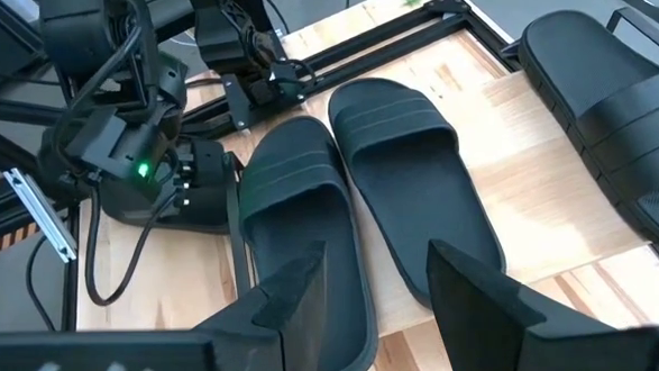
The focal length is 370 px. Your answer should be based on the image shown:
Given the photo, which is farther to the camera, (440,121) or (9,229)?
(9,229)

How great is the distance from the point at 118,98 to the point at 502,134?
1.069 ft

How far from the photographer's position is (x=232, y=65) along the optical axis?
51.0 centimetres

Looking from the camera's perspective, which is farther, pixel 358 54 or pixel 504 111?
pixel 358 54

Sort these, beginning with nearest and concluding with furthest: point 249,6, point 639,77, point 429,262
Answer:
point 429,262, point 639,77, point 249,6

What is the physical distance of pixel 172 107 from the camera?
30.9 cm

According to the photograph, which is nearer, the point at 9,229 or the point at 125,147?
the point at 125,147

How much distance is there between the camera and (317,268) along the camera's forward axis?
0.085 metres

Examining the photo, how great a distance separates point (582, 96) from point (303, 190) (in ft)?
0.804

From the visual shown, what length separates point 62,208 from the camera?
0.605 m

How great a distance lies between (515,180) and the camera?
29.8 cm

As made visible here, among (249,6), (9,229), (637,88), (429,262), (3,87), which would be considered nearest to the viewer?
(429,262)

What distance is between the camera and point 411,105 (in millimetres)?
302

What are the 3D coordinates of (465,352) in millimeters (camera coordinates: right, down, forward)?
(30, 36, 77)

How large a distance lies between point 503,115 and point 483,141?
36 millimetres

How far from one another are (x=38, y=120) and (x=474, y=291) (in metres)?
0.605

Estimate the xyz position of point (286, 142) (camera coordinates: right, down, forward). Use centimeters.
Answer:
(-3.7, -3.8, 32.3)

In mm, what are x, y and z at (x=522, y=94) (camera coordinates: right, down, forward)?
(187, -88, 344)

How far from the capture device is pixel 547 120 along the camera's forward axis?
32.0 cm

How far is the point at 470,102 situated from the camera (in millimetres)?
356

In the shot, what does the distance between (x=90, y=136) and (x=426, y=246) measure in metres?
0.256

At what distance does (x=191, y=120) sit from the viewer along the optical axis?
0.637 meters

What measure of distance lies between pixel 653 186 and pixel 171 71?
1.245 ft
